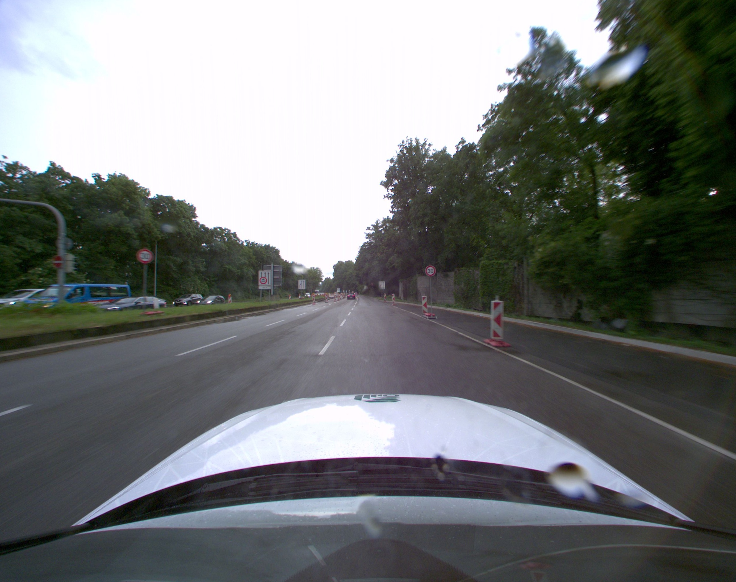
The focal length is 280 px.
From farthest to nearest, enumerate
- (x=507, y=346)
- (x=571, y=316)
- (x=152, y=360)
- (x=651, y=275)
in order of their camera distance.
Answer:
(x=571, y=316)
(x=651, y=275)
(x=507, y=346)
(x=152, y=360)

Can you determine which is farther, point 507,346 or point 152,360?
point 507,346

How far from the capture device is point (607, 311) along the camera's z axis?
9.76 m

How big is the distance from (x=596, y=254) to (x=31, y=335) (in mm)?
19256

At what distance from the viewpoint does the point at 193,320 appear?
13.9m

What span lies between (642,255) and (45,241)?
4926 cm

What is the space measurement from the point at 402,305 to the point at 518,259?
1380 centimetres

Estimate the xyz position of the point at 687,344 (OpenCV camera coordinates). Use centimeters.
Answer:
(752, 131, 660)

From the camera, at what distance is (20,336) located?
7.07 metres

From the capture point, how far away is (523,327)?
37.2 feet

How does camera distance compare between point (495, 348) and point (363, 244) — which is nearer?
point (495, 348)

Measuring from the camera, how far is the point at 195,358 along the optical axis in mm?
6470

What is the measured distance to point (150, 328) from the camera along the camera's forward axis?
1127cm

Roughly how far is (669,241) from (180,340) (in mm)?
15347

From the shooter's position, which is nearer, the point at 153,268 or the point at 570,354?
the point at 570,354

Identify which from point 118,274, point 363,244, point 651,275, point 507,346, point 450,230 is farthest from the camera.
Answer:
point 363,244

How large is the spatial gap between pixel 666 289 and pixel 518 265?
440 inches

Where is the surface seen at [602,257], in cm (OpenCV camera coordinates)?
(834, -113, 1002)

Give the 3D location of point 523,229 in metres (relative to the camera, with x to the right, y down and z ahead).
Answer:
(8.41, -3.31, 15.38)

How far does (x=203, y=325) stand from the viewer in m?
13.7

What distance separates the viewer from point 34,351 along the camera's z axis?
6900 mm

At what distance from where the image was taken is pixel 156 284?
137ft

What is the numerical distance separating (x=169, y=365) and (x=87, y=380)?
1224mm
